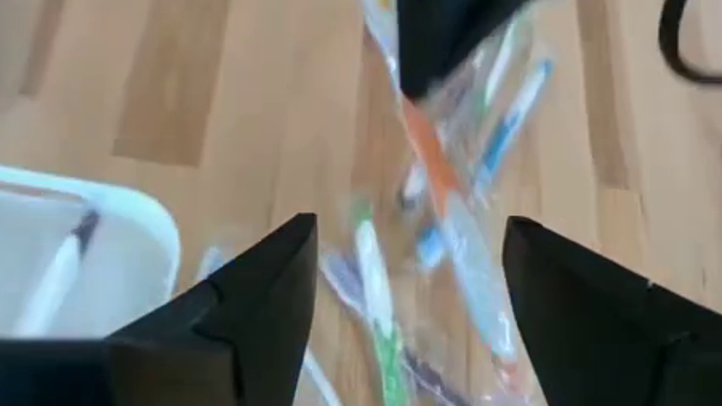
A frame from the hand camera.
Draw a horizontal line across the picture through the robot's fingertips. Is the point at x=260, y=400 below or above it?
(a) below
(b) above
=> a
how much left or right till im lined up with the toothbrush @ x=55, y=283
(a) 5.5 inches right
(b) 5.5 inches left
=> b
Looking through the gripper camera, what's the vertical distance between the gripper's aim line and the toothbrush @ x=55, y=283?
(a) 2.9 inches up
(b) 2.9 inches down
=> b
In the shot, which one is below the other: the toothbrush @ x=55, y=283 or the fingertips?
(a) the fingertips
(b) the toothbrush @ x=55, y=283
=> b
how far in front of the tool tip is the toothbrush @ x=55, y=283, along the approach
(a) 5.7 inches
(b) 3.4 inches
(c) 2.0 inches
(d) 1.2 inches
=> b
